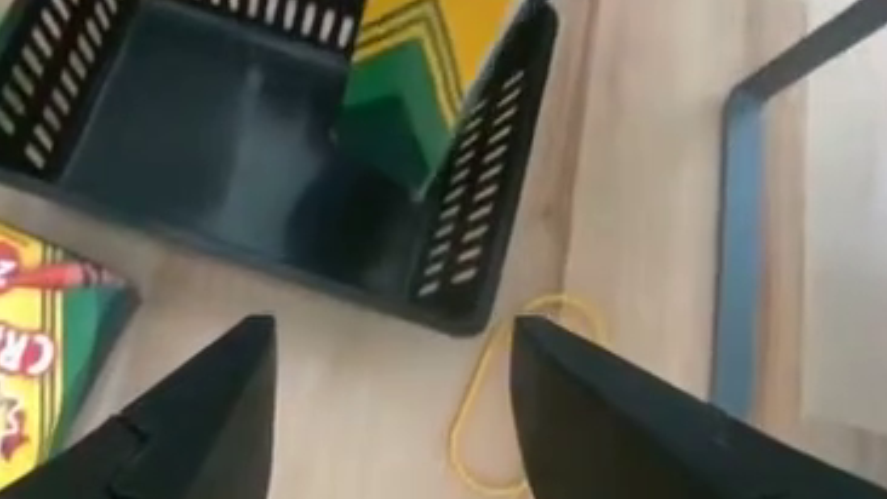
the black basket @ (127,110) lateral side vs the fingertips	left
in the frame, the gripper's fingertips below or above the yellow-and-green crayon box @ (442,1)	below
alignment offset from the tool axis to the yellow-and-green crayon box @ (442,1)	0.4 inches right and 1.6 inches up
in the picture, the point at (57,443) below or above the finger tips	below
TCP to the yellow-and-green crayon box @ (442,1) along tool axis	2.0 inches
